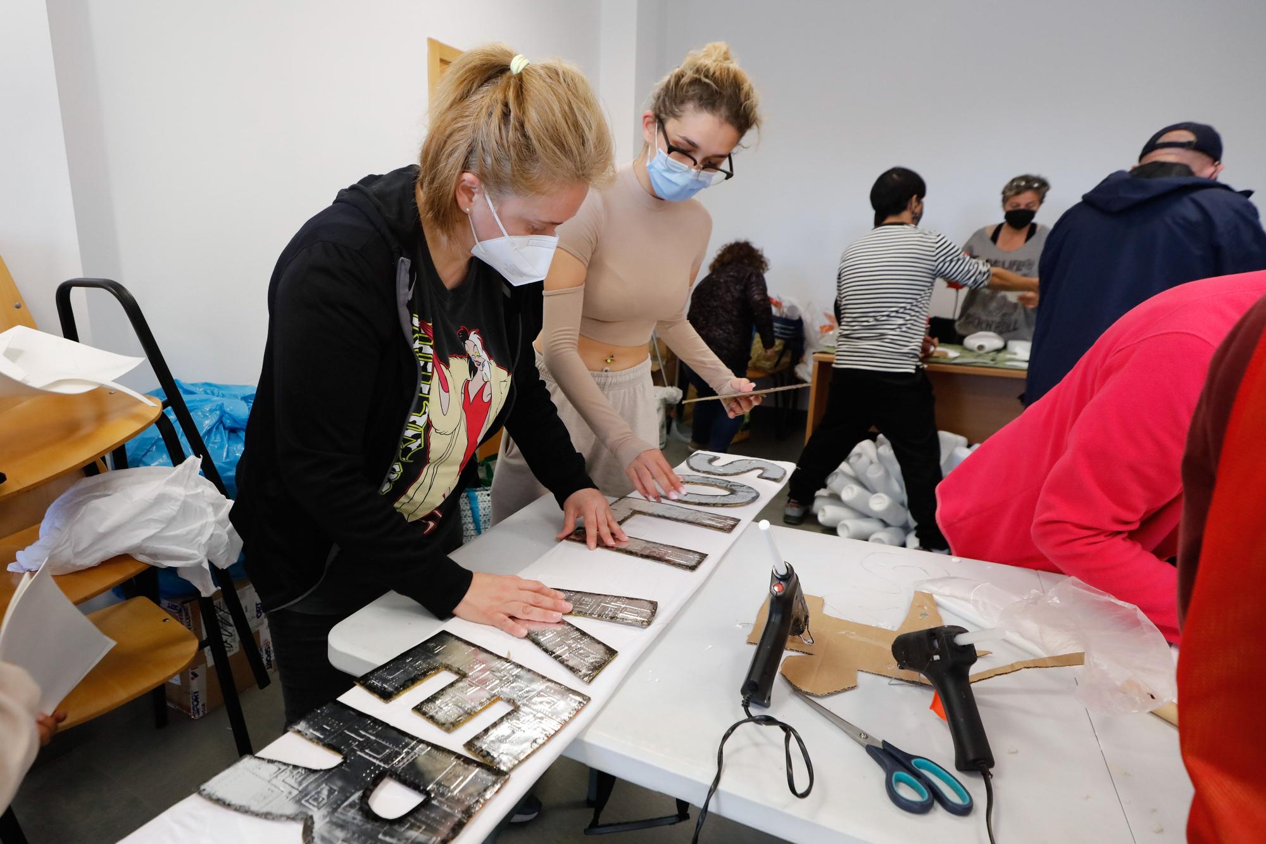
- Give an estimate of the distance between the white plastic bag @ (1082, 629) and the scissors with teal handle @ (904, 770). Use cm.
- The distance is about 31.1 centimeters.
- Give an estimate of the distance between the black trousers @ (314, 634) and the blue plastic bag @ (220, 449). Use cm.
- The distance is about 91.7 centimeters.
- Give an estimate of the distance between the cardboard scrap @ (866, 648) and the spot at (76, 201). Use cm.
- The distance is about 179.5 centimeters.
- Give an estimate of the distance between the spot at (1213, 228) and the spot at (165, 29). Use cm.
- The distance is about 250.9 centimeters.
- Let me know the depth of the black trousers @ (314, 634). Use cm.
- Approximately 108.8 centimeters.
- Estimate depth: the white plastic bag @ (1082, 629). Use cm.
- That's 91.5 centimeters.
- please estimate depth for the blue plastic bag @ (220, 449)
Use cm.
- About 182.6 centimeters.
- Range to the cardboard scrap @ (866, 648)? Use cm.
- I'd say 94.3 centimeters.
